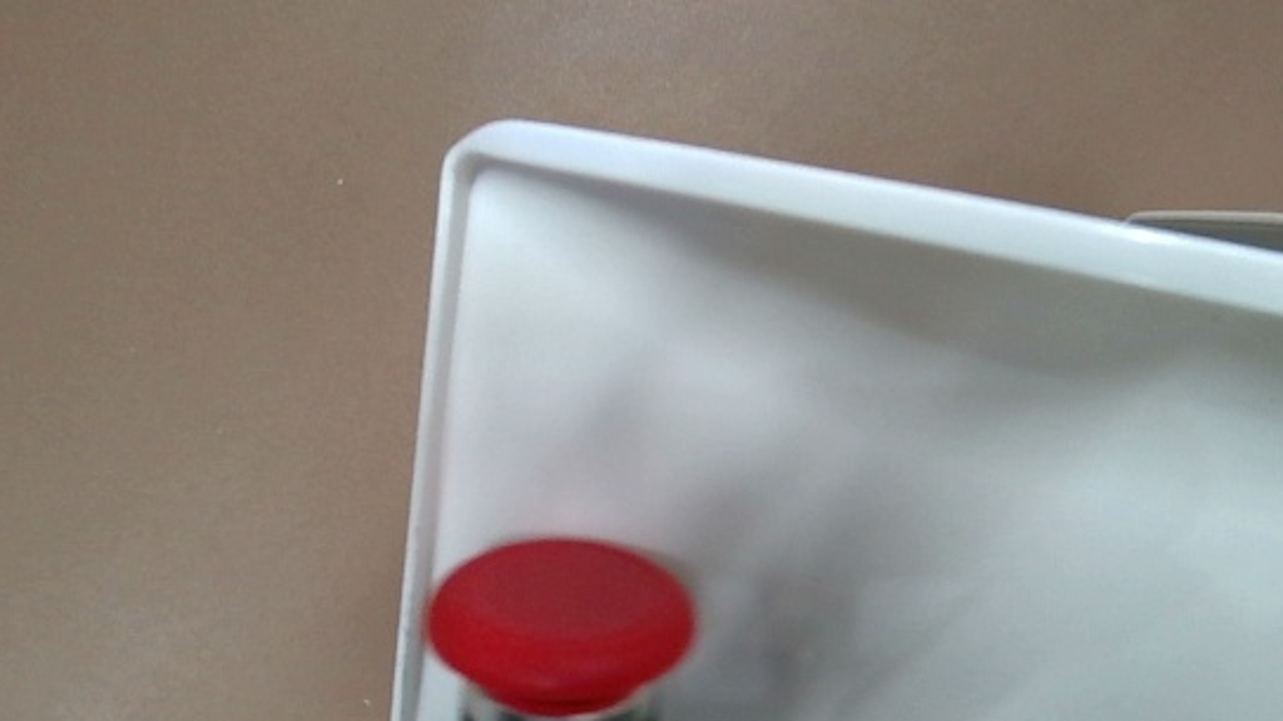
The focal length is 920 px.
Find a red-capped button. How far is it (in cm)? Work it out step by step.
Position in the image: (554, 622)
Edge pixels: (428, 627), (693, 627)
Size in pixels = 693 - 428 = 265 px
Actual size ~ 3.9 cm
Depth = focal length * actual size / size in pixels = 920 * 3.9 / 265 = 13.5 cm
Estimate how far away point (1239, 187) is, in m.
0.269
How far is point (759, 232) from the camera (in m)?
0.124
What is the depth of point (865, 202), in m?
0.109
